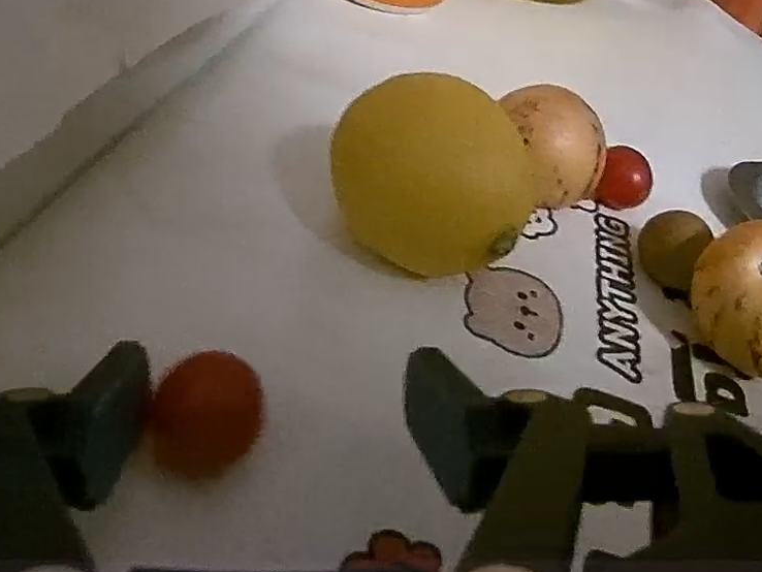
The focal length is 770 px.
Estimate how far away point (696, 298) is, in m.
0.210
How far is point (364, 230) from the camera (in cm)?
21.1
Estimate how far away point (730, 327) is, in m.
0.196
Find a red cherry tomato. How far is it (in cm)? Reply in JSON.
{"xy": [628, 177], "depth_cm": 26.6}
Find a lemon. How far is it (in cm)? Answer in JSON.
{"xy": [433, 172], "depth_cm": 19.6}
